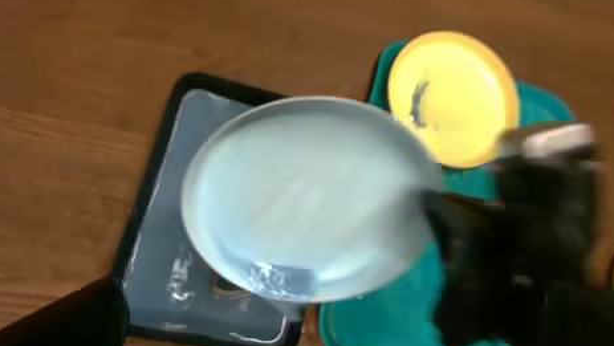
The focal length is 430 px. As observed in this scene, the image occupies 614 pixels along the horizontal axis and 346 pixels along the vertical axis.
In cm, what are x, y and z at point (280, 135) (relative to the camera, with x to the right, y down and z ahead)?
(-1.8, -2.6, 29.8)

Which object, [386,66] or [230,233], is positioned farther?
[386,66]

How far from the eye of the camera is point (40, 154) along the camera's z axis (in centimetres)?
45.9

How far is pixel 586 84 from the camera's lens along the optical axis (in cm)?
62.8

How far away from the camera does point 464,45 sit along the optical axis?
0.576 m

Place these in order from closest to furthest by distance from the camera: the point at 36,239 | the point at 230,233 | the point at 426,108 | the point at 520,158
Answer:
the point at 520,158 < the point at 230,233 < the point at 36,239 < the point at 426,108

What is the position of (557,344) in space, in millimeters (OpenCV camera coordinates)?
(53, 37, 90)

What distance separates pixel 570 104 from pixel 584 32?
5.77 inches

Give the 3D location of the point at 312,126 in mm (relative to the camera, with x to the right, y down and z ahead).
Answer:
(4, -32, 297)

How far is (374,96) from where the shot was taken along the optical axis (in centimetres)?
54.6

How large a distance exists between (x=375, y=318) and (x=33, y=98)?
0.437 metres

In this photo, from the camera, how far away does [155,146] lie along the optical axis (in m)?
0.475

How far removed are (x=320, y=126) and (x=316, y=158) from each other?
2.5 centimetres

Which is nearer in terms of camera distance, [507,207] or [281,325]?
[507,207]

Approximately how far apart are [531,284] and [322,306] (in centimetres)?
27.5

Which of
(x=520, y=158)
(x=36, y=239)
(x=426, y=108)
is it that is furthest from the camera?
(x=426, y=108)

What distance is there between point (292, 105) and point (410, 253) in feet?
0.509

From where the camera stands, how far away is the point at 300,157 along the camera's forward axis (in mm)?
308

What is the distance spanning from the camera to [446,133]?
21.68 inches

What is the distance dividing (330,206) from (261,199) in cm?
5.2

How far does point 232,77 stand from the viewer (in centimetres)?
52.2

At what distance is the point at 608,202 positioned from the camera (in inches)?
22.66

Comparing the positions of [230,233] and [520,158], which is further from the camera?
[230,233]
